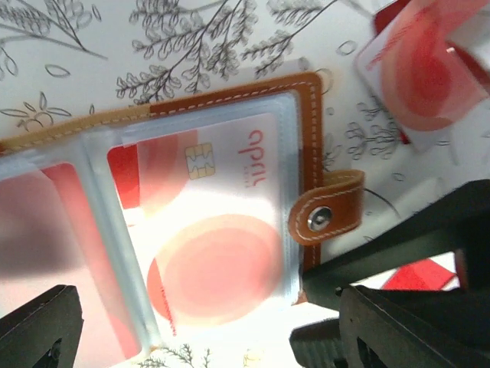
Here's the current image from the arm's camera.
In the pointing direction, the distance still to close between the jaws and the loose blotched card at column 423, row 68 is 0.06 m.
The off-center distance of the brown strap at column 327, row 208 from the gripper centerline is 0.04 m right.
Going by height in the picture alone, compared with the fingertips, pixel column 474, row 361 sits lower.
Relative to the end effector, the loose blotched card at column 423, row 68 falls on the right.
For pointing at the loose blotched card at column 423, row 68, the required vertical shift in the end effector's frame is up.
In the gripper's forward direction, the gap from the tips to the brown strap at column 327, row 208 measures 0.03 m.
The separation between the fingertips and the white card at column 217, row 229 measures 0.03 m.
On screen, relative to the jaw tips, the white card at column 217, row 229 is higher.
